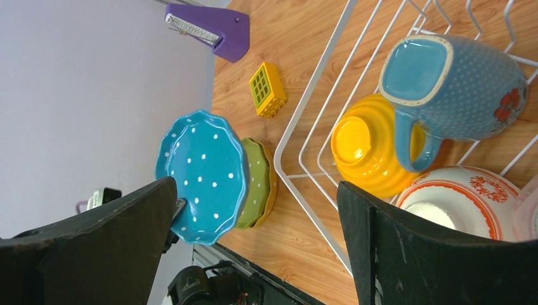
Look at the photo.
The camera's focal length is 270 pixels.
Q1. Suppose the blue mug gets flicked horizontally so it crosses the whole picture before leaving. Does it go right or left?
a. left b. right
A1. a

Q2. From the camera's view, if a tape measure were pulled out from the gripper to reach the blue mug, which way would it extend, right or left?
a. right b. left
A2. a

